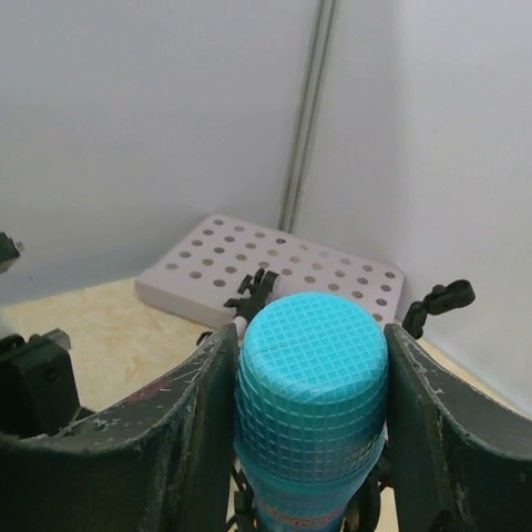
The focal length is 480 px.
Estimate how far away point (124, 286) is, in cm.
79.1
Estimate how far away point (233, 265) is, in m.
0.83
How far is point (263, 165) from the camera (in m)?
0.97
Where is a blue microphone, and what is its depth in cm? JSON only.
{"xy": [313, 357], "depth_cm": 11.7}
